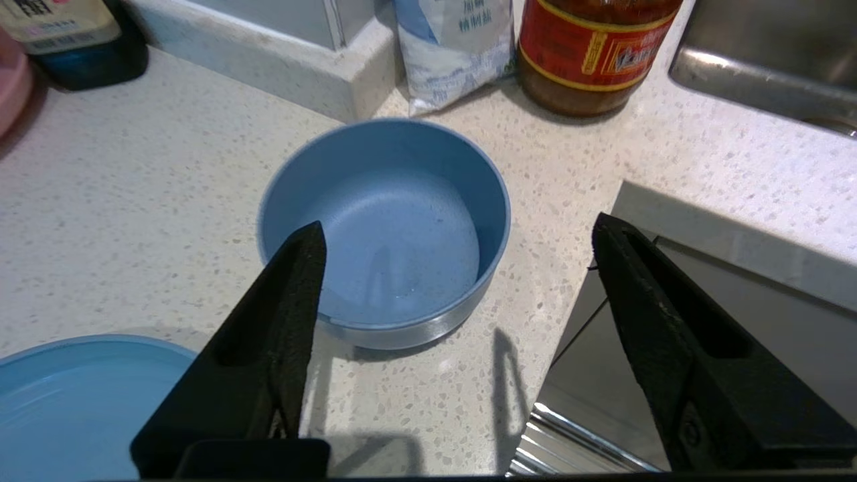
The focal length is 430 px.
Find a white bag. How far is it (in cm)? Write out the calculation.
Pixel: (456, 46)
Edge pixels: (402, 58), (513, 41)
Apparent size = sqrt((513 - 402)**2 + (58 - 41)**2) = 112 px
Physical size ~ 7.6 cm
Distance from the camera = focal length * physical size / apparent size = 430 * 7.6 / 112 = 29.2 cm
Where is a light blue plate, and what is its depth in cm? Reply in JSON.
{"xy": [74, 402], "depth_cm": 20.9}
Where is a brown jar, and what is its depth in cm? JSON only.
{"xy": [588, 53], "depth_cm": 24.3}
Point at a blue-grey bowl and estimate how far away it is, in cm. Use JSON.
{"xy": [382, 228], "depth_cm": 24.9}
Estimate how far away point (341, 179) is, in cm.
24.2
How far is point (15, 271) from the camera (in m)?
0.254
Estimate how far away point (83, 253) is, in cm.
25.9
